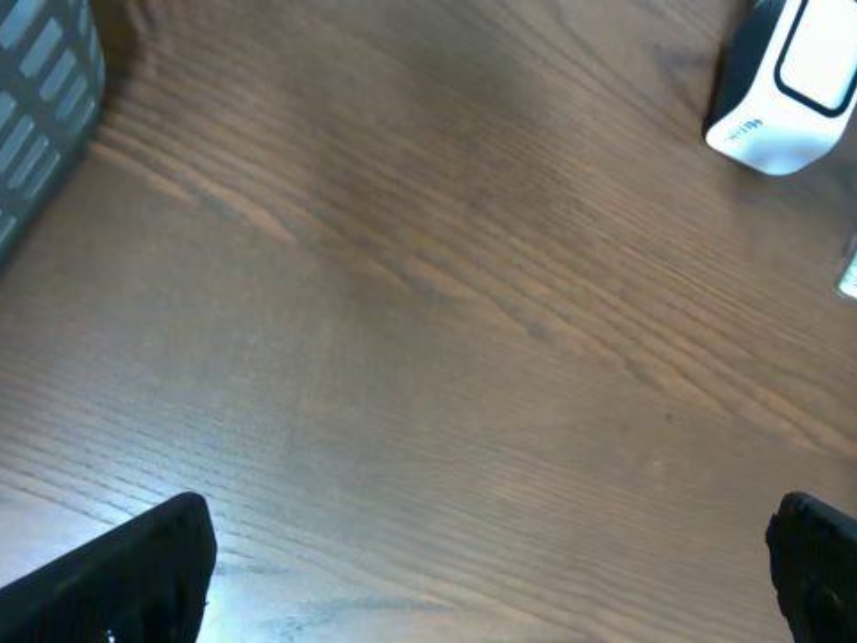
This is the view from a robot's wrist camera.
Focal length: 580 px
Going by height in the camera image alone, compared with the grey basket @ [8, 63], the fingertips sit lower.
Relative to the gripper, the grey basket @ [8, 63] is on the left.
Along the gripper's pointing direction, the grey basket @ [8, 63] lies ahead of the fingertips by 5.9 inches.
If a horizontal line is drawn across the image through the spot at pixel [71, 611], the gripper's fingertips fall above it.
